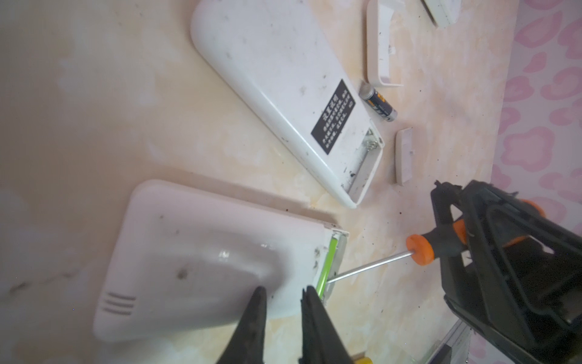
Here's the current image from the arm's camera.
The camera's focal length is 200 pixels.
Operator: Horizontally, is the gripper to the left or right of the black label in the frame?
Robot: Left
Operator: If the robot picked up the opened remote at (195, 252), would it need to carry it left or right to reach the white remote at (283, 79)?
Robot: Right
Operator: Which direction on screen, down or up, brings the opened remote at (195, 252) to the white remote at (283, 79)?
Robot: Up
Operator: Tell me if the black battery is on the left or right side of the fingertips as seen in the image.
Robot: Right
